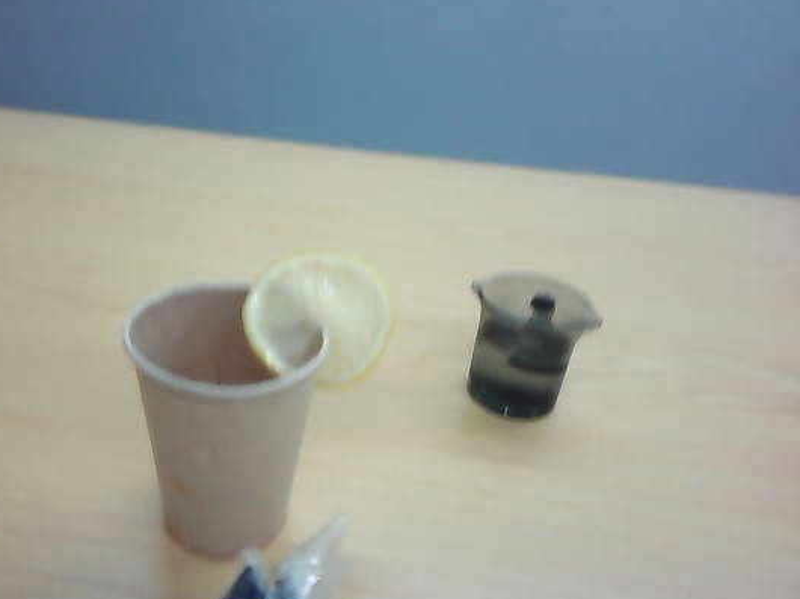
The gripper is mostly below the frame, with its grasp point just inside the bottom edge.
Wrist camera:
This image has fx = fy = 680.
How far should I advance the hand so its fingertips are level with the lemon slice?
17.0 cm
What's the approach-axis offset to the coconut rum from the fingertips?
23.6 cm
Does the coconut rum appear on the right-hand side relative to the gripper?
yes
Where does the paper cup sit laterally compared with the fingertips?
left 2.9 cm
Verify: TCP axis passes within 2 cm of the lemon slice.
no
